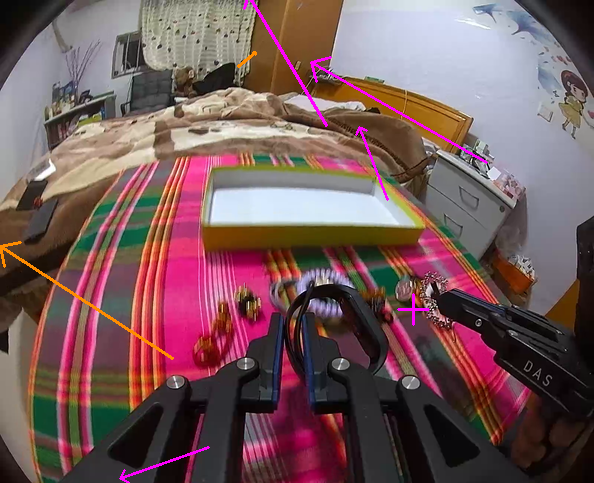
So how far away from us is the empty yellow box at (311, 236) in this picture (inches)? It's about 10 inches away.
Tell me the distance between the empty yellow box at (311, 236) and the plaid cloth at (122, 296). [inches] Roughly 8 inches in a straight line.
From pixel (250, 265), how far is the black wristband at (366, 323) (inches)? My estimate is 5 inches.
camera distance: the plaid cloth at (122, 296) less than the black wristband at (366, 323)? no
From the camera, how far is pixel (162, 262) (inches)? It's about 8 inches away.
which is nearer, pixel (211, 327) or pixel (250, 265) Pixel (211, 327), by the look of it.
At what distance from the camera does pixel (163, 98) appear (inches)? 62 inches.
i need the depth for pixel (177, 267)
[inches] Depth: 8 inches.
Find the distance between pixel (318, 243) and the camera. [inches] Estimated at 10 inches.
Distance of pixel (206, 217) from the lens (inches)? That's 9 inches.
